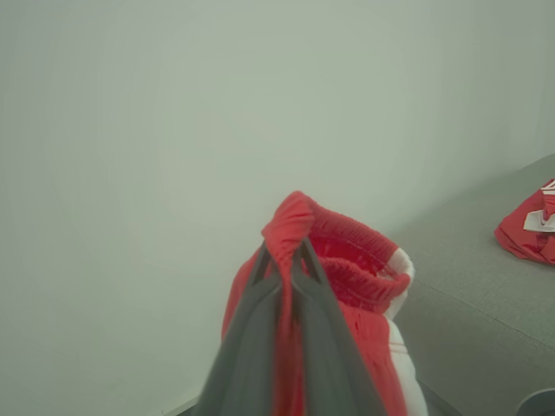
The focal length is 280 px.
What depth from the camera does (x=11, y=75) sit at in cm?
38.9

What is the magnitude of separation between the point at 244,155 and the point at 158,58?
21.7 cm

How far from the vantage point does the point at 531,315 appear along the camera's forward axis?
0.40 meters

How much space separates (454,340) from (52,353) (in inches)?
28.04

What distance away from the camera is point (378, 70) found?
2.214 ft

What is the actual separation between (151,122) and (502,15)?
107.4cm

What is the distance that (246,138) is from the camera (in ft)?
1.88

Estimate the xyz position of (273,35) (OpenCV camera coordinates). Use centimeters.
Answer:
(-0.7, -32.6, 54.1)

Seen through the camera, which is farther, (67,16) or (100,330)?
(100,330)

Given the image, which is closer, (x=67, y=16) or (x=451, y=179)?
(x=67, y=16)

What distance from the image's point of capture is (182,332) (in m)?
0.62

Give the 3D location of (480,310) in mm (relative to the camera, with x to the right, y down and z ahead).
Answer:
(338, 171, 436)

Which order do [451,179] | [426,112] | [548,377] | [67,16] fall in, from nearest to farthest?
[548,377] < [67,16] < [426,112] < [451,179]

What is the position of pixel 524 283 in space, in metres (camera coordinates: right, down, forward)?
(0.427, 0.131, 0.445)

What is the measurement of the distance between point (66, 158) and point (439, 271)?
68.7 centimetres

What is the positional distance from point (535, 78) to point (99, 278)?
1586 mm

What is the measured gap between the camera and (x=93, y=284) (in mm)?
508

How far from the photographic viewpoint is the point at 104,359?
549 mm

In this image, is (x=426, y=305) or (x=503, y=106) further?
(x=503, y=106)

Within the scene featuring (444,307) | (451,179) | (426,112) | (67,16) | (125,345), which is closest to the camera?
(67,16)

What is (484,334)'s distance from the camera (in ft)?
1.34

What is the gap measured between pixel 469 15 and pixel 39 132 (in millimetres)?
1049

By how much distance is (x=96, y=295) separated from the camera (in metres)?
0.51
